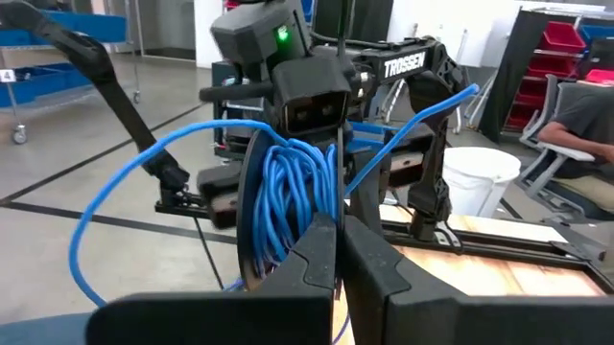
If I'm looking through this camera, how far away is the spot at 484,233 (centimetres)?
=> 78.0 centimetres
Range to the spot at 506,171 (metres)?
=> 1.678 metres
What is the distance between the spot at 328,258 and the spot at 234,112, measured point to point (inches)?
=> 102.9 inches
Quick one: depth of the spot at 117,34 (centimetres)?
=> 372.1 centimetres
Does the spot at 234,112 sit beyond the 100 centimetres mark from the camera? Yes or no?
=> yes
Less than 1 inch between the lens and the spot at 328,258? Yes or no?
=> no
